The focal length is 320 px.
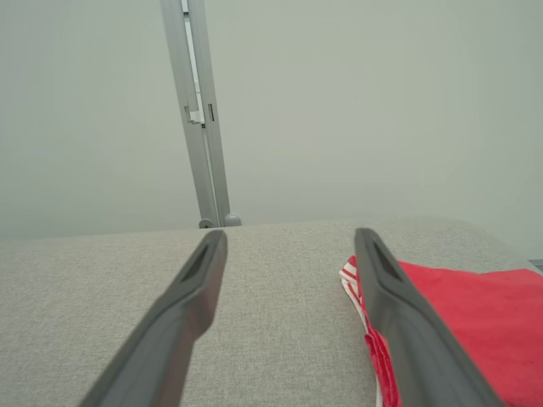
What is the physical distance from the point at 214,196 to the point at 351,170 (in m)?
0.308

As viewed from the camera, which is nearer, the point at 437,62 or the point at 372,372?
the point at 372,372

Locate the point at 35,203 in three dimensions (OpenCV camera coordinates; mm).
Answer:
(-526, 1, 712)

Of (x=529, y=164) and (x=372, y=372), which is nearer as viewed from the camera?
(x=372, y=372)

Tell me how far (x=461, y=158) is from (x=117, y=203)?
0.754 meters

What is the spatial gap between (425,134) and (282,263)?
458 mm

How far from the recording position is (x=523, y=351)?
0.225m

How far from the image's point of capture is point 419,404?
60 millimetres

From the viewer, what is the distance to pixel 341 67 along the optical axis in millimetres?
601

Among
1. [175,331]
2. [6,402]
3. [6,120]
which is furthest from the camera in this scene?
[6,120]

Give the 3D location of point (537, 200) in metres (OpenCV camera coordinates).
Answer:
(0.604, -0.007, 0.704)

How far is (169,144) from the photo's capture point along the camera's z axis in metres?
0.664

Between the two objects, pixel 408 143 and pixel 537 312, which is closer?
pixel 537 312

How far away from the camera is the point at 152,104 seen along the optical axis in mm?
624

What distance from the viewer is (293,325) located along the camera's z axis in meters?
0.287

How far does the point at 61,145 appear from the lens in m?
0.655

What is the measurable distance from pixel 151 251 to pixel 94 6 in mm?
439

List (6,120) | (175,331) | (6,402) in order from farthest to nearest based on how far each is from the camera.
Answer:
(6,120) → (6,402) → (175,331)

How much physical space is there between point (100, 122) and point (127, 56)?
0.470 feet

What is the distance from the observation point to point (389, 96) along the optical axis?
0.621 metres

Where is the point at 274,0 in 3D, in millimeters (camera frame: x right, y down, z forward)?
(5, -348, 554)

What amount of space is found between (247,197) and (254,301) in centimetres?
43.1

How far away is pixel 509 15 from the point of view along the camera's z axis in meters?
0.553
